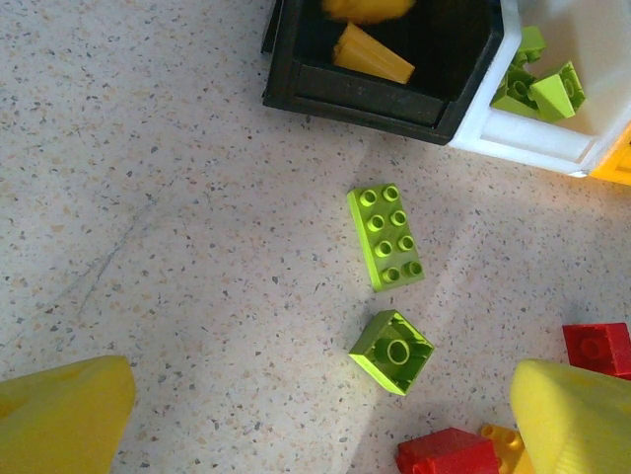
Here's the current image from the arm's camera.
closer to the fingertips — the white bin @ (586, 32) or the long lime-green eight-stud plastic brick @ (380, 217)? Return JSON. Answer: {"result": "long lime-green eight-stud plastic brick"}
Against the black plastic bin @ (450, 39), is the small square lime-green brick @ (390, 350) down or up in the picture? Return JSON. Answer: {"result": "down"}
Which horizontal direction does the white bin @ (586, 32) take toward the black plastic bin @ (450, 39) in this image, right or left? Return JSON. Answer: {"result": "left"}
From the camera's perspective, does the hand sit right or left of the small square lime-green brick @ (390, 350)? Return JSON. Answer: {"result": "left"}
